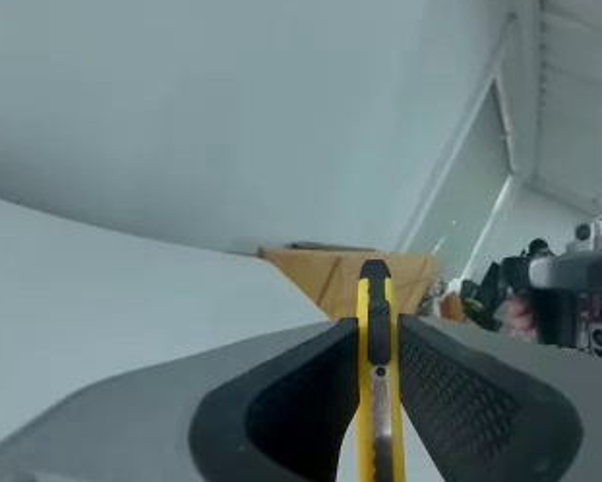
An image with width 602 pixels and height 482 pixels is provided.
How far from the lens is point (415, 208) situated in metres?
1.62

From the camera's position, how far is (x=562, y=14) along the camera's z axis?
3.620 feet

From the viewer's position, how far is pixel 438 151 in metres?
1.50

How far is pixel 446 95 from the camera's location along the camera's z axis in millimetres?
1237

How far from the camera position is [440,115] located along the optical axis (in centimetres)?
130.1

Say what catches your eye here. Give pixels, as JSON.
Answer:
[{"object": "yellow utility knife", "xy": [378, 413]}]

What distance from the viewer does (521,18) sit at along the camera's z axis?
1272mm
